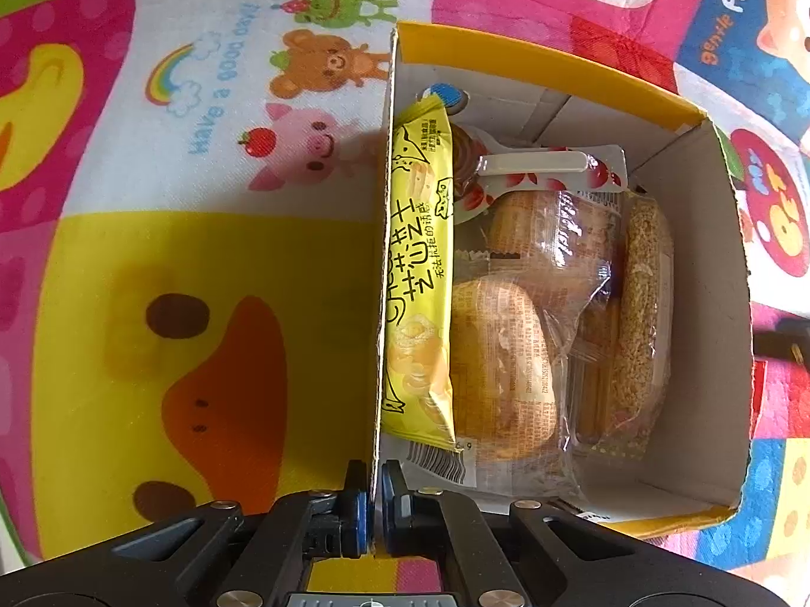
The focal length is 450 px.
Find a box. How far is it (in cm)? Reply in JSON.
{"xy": [528, 92], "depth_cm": 16.4}
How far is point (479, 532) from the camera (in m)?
0.08
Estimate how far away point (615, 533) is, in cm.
7.6
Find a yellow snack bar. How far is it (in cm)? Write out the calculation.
Location: (416, 389)
Edges: (387, 272), (451, 272)
Apparent size = 451 − 387 = 64 px
Physical size ≈ 2.3 cm
Depth = focal length × physical size ÷ apparent size = 450 × 2.3 ÷ 64 = 16.2 cm
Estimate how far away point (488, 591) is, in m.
0.06
